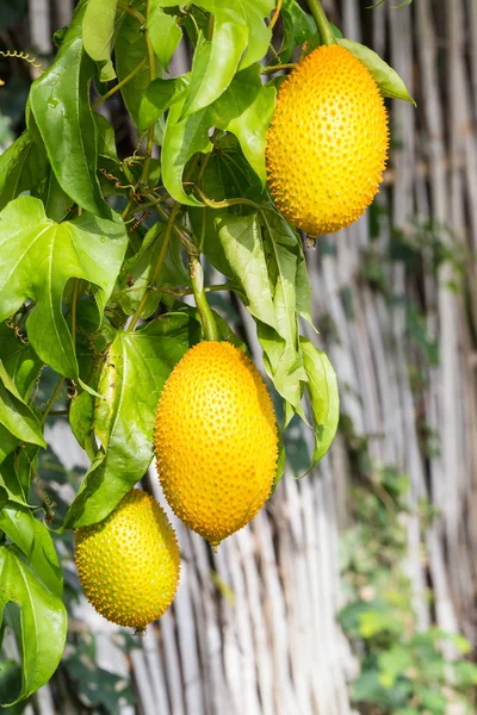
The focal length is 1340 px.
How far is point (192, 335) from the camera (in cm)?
93.0
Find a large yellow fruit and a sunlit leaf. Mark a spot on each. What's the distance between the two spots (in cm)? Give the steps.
Large yellow fruit: pixel (215, 441), depth ≈ 83.0 cm
Sunlit leaf: pixel (129, 412), depth ≈ 89.1 cm
Offset in the image plane ≈ 6.0 cm
Depth offset = 89.1 - 83.0 = 6.1 cm
Straight-line distance = √(offset in the image plane² + depth offset²) = √(6.0² + 6.1²) = 8.6 cm
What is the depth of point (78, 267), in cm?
85.1
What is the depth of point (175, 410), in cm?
84.3
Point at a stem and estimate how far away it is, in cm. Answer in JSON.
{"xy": [156, 266], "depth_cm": 91.3}
